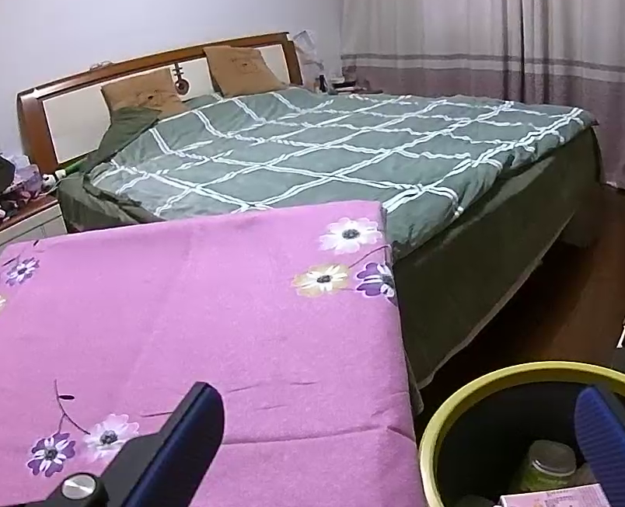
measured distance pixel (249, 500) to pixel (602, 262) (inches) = 82
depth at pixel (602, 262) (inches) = 74
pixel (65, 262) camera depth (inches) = 25
